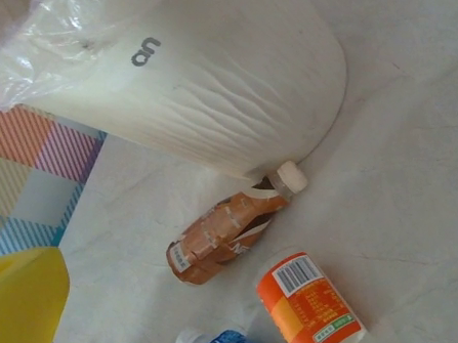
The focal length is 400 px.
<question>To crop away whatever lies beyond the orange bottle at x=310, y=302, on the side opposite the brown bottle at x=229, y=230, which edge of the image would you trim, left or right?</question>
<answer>right</answer>
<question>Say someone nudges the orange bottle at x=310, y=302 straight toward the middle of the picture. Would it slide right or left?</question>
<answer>left</answer>
